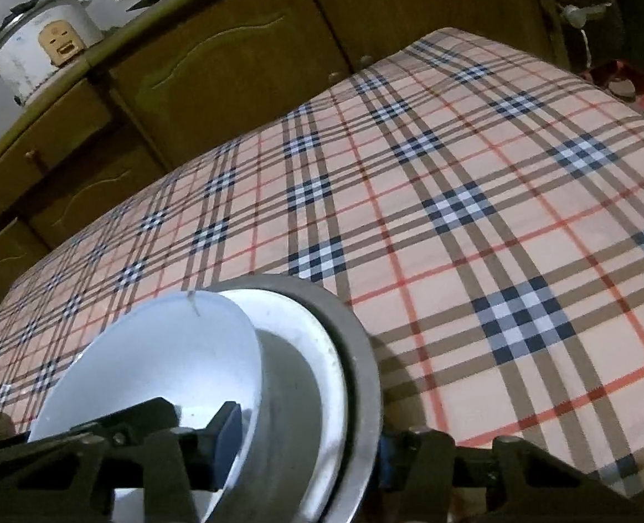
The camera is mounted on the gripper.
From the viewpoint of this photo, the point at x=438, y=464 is 7.4 centimeters away.
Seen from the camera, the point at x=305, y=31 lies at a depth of 59.6 centimeters.
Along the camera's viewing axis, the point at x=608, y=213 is 19.3 centimeters out.
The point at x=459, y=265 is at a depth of 21.9 centimeters.
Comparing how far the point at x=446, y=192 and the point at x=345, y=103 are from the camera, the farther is the point at x=345, y=103.
